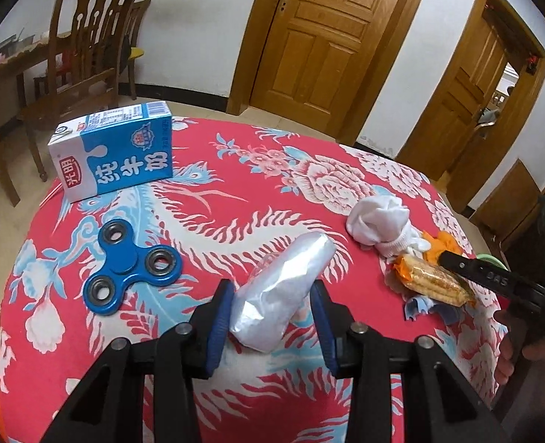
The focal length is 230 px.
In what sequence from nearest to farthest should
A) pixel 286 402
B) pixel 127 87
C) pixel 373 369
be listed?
1. pixel 373 369
2. pixel 286 402
3. pixel 127 87

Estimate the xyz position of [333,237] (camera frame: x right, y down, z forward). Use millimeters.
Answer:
(54, 14, 197)

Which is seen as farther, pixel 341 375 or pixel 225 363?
pixel 225 363

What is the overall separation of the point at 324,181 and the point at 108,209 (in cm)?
22.2

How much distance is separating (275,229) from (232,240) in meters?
0.038

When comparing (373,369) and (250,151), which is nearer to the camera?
(373,369)

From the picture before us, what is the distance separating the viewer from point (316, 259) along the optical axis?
0.119 m

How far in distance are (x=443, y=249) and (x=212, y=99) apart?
1.753 meters

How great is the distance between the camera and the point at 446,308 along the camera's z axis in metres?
0.156

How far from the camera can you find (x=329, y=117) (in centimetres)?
165.8

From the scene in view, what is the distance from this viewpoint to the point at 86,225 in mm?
137

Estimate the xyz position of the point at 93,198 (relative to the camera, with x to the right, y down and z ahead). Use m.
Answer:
(-0.158, -0.021, 0.155)

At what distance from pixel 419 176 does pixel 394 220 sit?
29.8 centimetres

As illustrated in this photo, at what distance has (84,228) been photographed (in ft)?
0.442

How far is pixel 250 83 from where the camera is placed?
155.6cm

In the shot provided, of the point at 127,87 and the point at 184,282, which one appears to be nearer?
the point at 184,282

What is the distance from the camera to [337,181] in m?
0.260

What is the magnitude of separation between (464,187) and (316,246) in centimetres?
240.9

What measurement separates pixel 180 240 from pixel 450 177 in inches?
111.10

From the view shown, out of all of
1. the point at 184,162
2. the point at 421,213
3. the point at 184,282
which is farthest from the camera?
the point at 421,213

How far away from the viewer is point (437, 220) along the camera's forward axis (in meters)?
0.282

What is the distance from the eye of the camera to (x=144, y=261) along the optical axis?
0.420 feet

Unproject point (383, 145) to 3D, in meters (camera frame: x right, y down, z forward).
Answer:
(0.836, -0.577, 1.512)
